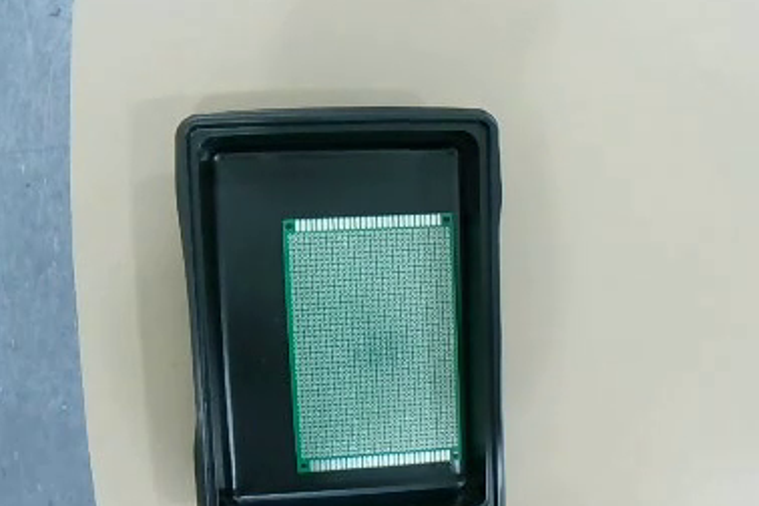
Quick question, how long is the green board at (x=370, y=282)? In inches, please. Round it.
Approx. 5 inches.
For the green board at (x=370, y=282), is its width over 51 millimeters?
Yes.
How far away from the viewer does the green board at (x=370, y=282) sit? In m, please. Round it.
Approx. 0.34 meters.
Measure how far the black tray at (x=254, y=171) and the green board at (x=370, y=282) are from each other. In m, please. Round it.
Approx. 0.07 meters.
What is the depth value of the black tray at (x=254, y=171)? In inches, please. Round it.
Approx. 13 inches.
